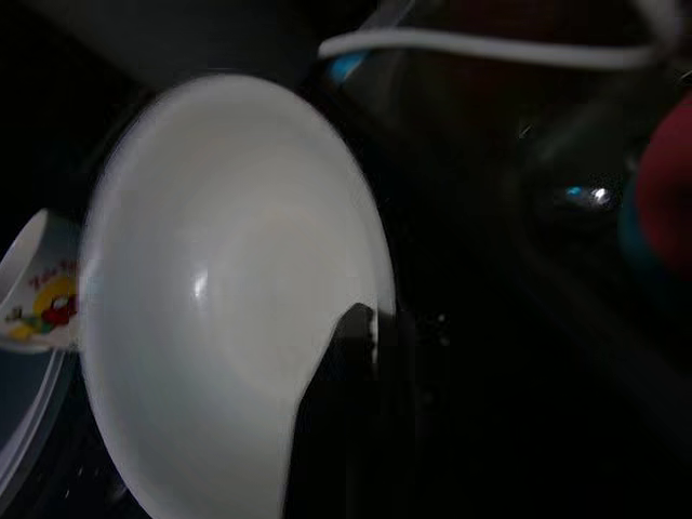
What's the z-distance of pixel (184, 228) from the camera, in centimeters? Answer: 17.6
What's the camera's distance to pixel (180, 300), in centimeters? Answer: 18.2
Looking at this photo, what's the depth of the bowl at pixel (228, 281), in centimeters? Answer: 17.6
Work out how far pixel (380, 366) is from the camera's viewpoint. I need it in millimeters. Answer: 80
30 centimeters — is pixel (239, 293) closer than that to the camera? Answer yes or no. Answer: Yes.
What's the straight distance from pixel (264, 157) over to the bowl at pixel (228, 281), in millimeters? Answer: 55
